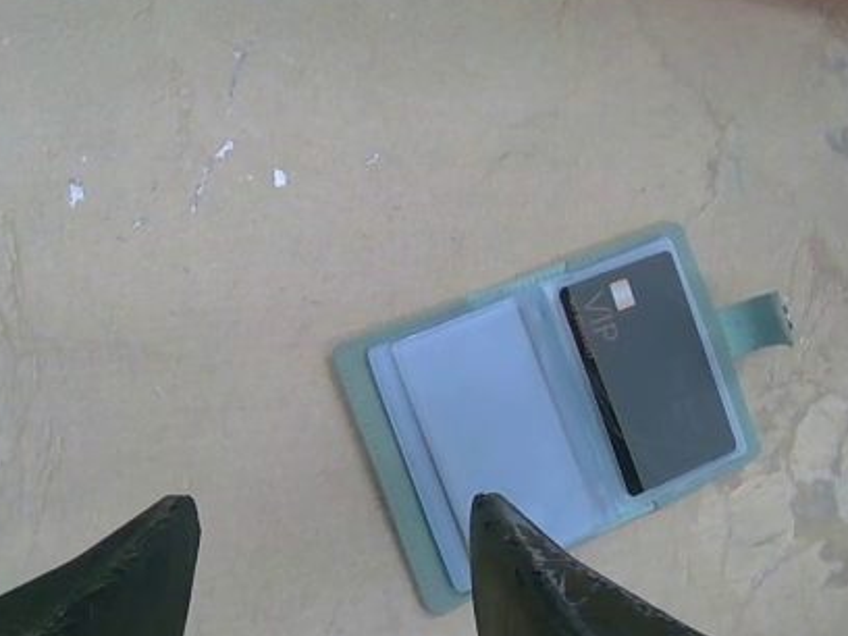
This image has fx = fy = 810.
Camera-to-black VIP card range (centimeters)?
31.7 centimeters, roughly.
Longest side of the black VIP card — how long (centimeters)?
close to 8.4 centimeters
